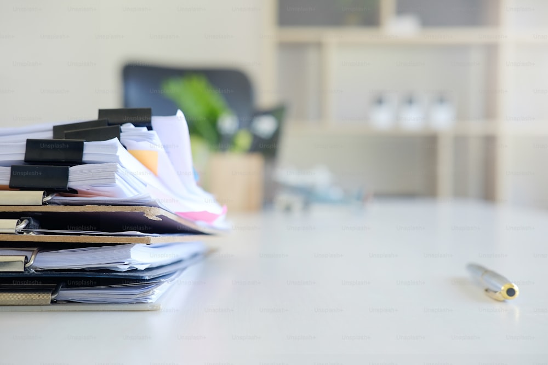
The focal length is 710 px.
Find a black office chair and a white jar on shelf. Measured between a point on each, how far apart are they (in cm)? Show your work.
Black office chair: at (219, 79), depth ~ 270.9 cm
White jar on shelf: at (411, 113), depth ~ 303.6 cm
Offset across the image ~ 80.2 cm
Depth offset = 303.6 - 270.9 = 32.7 cm
Total distance = sqrt(offset across the image**2 + depth offset**2) = sqrt(80.2**2 + 32.7**2) = 86.6 cm
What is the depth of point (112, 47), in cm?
316.8
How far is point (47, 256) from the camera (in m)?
1.201
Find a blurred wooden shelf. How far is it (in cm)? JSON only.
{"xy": [388, 36], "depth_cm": 298.3}
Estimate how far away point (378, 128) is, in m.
2.977
